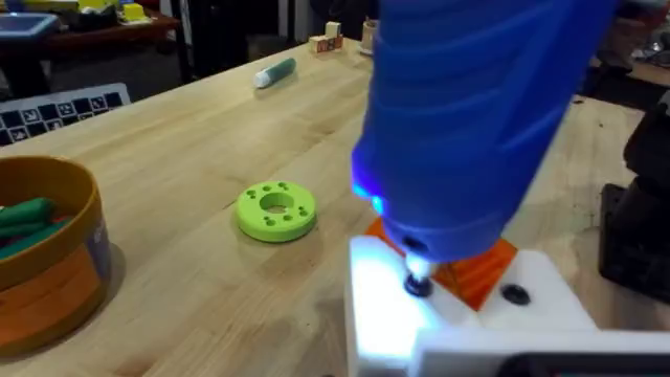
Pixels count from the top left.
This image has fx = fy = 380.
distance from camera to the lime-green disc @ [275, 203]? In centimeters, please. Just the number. 43.9
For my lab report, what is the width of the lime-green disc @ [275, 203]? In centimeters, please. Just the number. 8.3
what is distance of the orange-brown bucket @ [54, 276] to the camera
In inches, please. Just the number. 10.3
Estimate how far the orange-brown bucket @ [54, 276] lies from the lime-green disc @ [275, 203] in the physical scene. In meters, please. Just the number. 0.222
